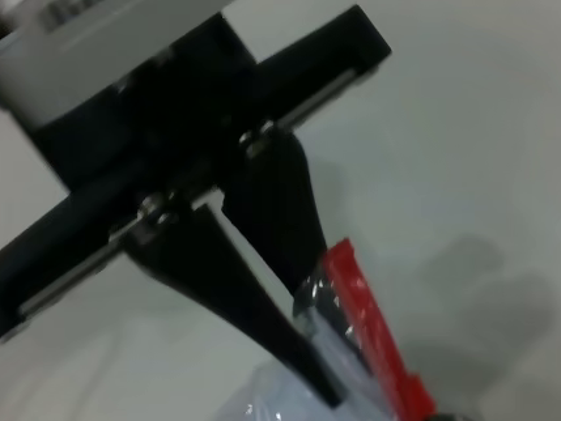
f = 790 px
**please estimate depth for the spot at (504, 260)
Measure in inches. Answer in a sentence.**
The spot at (504, 260) is at a depth of 13.6 inches.

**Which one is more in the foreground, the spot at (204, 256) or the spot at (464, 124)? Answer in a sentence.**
Between the spot at (204, 256) and the spot at (464, 124), the one closer to the camera is the spot at (204, 256).

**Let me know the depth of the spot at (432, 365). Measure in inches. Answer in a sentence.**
The camera is separated from the spot at (432, 365) by 12.9 inches.

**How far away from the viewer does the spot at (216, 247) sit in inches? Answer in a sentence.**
Along the camera's viewing axis, the spot at (216, 247) is 7.8 inches out.

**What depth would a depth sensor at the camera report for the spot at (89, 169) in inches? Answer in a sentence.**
The z-distance from the camera to the spot at (89, 169) is 7.8 inches.

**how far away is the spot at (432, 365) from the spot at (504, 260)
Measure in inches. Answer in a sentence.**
A straight line from the spot at (504, 260) to the spot at (432, 365) would be 2.3 inches long.

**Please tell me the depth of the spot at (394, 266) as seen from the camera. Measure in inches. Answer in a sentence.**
Judging by eye, the spot at (394, 266) is 14.5 inches from the camera.

